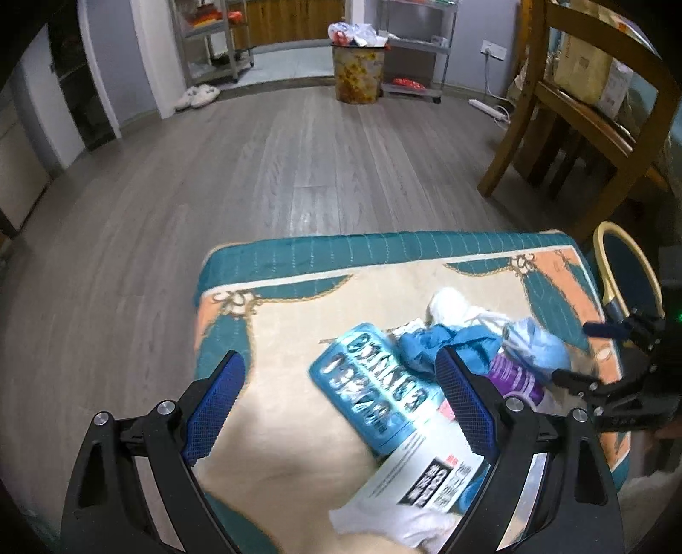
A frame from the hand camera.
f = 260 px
Input: Say which is nearer to the lens: the spot at pixel 541,142 or the spot at pixel 265,119.
Output: Of the spot at pixel 541,142 and the spot at pixel 265,119, the shallower in depth is the spot at pixel 541,142.
Input: Say which is nearer to the lens: the spot at pixel 235,379 or the spot at pixel 379,134.
Output: Of the spot at pixel 235,379 and the spot at pixel 379,134, the shallower in depth is the spot at pixel 235,379.
Input: Say which is nearer to the lens: the spot at pixel 426,130 or the spot at pixel 493,350.
Output: Of the spot at pixel 426,130 and the spot at pixel 493,350, the shallower in depth is the spot at pixel 493,350.
